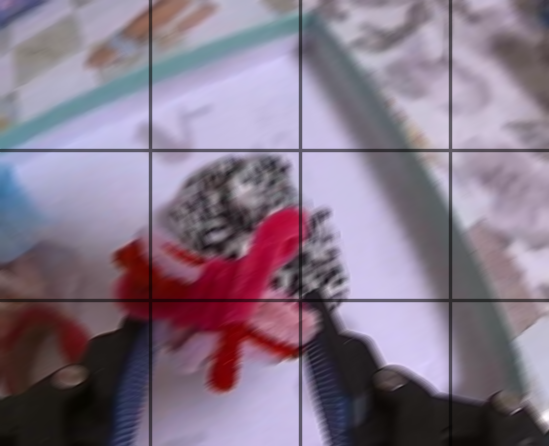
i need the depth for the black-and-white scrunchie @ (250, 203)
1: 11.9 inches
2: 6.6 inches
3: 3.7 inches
2: 6.6 inches
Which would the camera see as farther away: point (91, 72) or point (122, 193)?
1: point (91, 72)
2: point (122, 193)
1: point (91, 72)
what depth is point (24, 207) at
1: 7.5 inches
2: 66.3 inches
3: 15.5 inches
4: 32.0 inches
1: 7.5 inches
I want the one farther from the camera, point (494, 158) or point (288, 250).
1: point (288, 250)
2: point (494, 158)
2: point (494, 158)
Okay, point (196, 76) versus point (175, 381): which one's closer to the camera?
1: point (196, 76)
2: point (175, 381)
2: point (175, 381)
